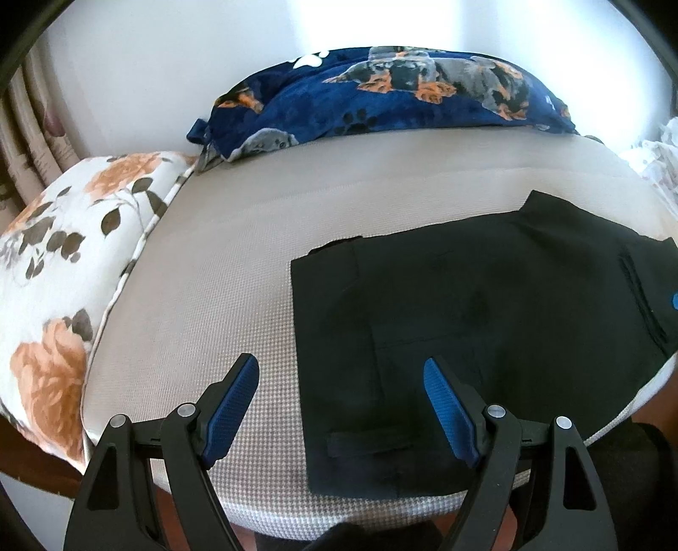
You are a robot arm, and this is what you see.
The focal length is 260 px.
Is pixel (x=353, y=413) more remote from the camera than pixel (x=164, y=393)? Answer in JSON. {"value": false}
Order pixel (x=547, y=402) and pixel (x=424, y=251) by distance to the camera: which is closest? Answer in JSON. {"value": "pixel (x=547, y=402)"}
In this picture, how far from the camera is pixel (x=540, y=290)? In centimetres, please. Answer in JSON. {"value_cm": 15.5}
